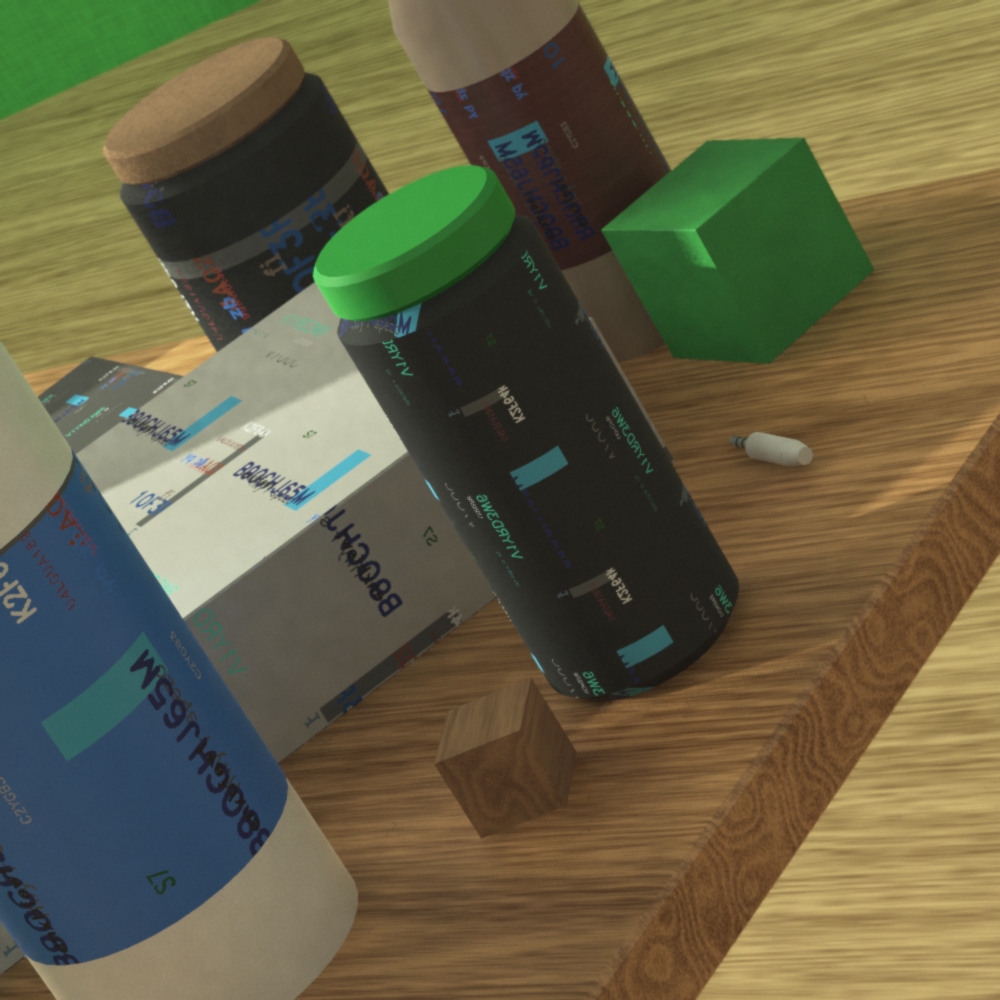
Find the distance between the block at pixel x=739, y=250 and the jar at pixel x=527, y=434.
about 20.5 cm
For this image, is the camera closer to the block at pixel x=739, y=250 or not, when compared with the cube at pixel x=506, y=758? Return a boolean.
false
Give the 3D distance separating the spot at x=314, y=572 and the spot at x=53, y=339.
about 306.2 cm
Can you see whether the spot at x=314, y=572 or the spot at x=53, y=339 is farther from the camera?
the spot at x=53, y=339
Pick the farther one: the plug at pixel x=774, y=449 or the spot at x=946, y=893.
the spot at x=946, y=893
